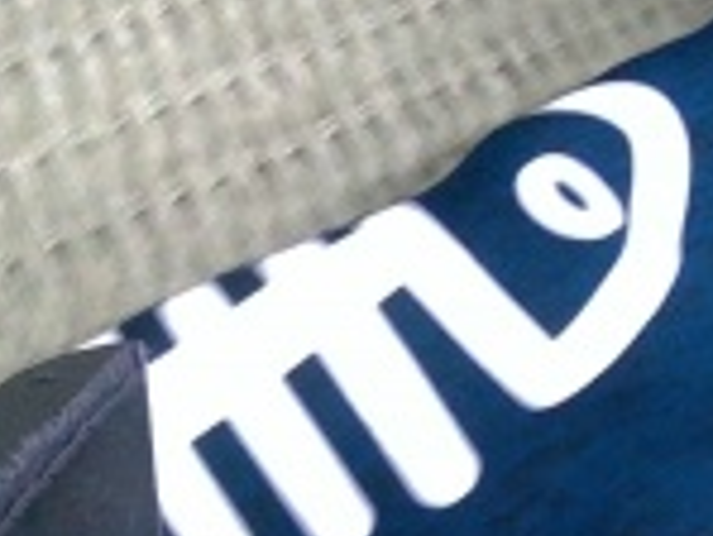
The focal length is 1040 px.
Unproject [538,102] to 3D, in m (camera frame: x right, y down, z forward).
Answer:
(0.048, -0.043, 0.270)

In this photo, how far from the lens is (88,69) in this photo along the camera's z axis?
10.80 inches

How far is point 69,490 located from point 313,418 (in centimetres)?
15.4

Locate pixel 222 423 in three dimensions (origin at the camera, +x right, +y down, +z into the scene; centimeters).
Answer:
(-2.9, 3.5, 23.4)

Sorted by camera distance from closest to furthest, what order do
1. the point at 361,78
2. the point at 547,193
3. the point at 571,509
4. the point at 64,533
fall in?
1. the point at 64,533
2. the point at 571,509
3. the point at 547,193
4. the point at 361,78

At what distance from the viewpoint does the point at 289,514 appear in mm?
226

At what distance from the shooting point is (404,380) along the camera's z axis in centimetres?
23.6

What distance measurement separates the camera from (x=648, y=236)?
0.244 meters

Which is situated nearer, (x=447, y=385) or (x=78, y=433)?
(x=78, y=433)

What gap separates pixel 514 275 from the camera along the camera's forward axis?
9.53 inches

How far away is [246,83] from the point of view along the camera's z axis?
0.895ft

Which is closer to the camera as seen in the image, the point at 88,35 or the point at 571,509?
the point at 571,509

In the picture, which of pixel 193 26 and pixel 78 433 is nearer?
pixel 78 433

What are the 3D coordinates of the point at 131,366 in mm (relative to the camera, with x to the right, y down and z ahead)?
(-19, 9, 94)

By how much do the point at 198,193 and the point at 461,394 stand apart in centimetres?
8.2

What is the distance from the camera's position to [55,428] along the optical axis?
8.2cm

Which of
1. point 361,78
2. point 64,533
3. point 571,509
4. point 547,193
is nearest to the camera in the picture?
point 64,533

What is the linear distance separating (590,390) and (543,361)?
0.013 meters

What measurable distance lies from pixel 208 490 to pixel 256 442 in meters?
0.014

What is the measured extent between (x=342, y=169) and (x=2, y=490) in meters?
0.194

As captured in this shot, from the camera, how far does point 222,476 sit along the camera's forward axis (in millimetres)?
230

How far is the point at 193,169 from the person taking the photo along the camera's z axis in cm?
26.3

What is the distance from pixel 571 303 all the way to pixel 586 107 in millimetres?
51
